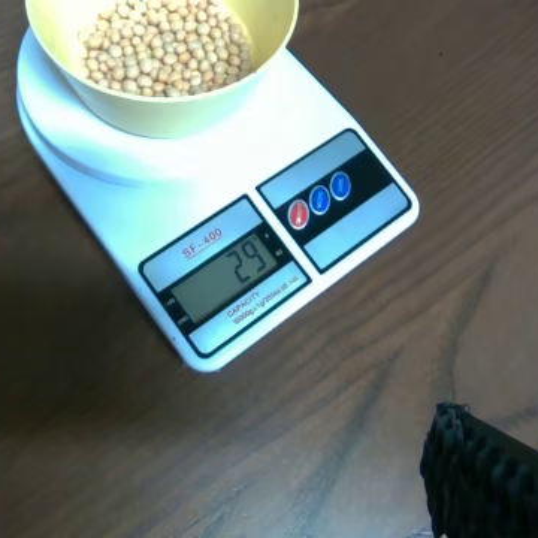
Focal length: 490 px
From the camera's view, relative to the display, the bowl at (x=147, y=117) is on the left.
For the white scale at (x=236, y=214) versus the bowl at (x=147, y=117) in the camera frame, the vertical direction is down.
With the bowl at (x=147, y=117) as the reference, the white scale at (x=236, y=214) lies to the right in the picture.
